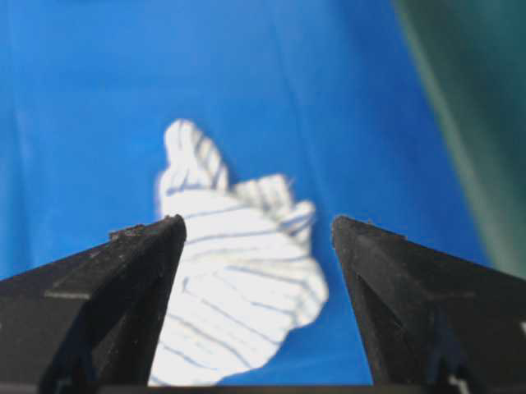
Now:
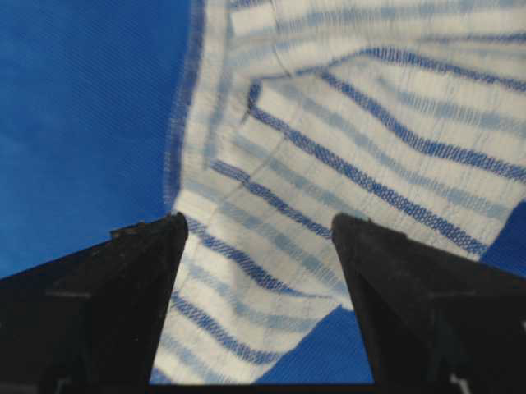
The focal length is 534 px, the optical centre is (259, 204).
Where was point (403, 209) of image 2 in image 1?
[248, 328]
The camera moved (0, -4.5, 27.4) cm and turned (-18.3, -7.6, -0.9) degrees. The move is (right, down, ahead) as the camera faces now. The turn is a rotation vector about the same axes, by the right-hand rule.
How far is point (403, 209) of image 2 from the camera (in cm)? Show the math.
Same point in image 1: (248, 328)
Lens distortion: small
With the camera's turn undone = (248, 328) rotated by (18.3, 7.6, 0.9) degrees = (319, 155)
Disparity in x = 319 - 403 = -84 px
Pixels from centre = 319 - 259 = 60 px
Depth = (focal length * move right - pixels from centre * move ahead) / disparity = (534 * 0 - 60 * 27.4) / (-84) = (0 - 1644) / (-84) = -1644 / (-84) = 19.6 cm
